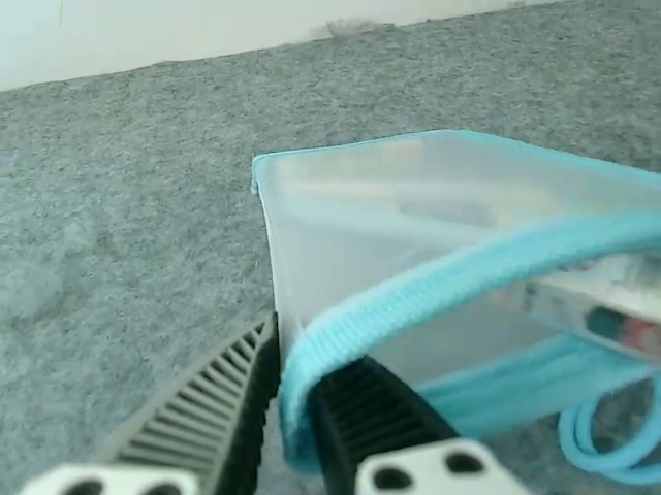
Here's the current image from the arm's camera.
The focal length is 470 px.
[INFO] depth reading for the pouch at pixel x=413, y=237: 218 mm
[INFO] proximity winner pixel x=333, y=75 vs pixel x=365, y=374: pixel x=365, y=374
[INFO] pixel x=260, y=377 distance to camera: 104 mm
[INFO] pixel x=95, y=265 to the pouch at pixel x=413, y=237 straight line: 170 mm
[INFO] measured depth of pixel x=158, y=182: 288 mm
